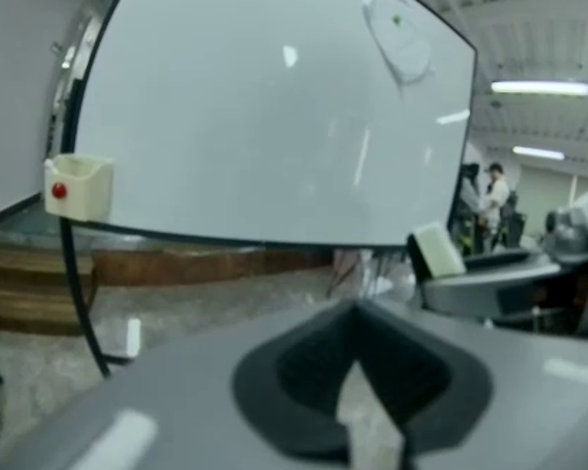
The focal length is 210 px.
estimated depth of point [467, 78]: 51.5 centimeters
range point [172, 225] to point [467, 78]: 112.4 centimeters
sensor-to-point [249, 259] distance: 194.6 centimeters
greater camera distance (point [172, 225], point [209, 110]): point [172, 225]
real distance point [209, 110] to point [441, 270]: 52.3 centimeters
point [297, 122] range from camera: 47.9 centimeters
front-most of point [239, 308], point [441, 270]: point [441, 270]
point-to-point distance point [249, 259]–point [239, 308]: 46.4 centimeters
